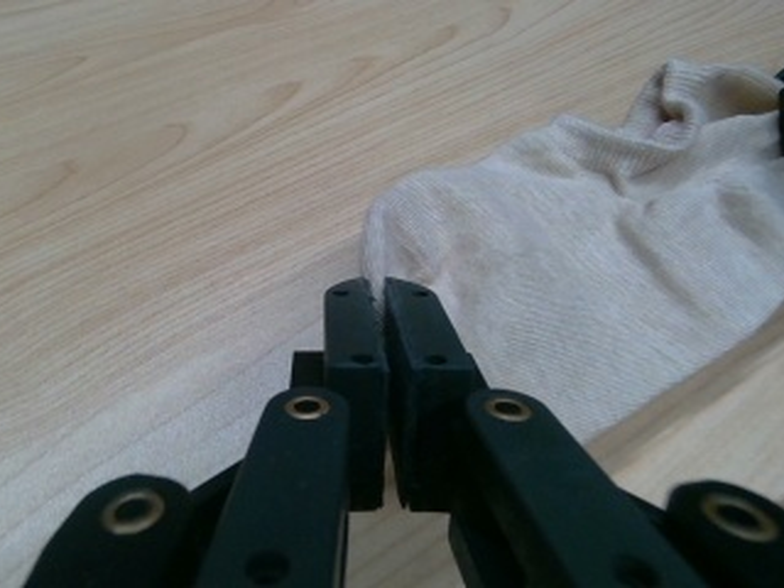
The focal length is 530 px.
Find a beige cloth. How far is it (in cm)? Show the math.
Pixel: (611, 248)
Opposite edges: (542, 131), (699, 366)
Apparent span = √((699 − 542)² + (366 − 131)²) = 283 px
True span ≈ 8.2 cm
Depth = focal length × true span / apparent span = 530 × 8.2 / 283 = 15.4 cm
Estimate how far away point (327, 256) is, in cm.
16.9
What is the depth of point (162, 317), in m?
0.15
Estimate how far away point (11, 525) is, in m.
0.12
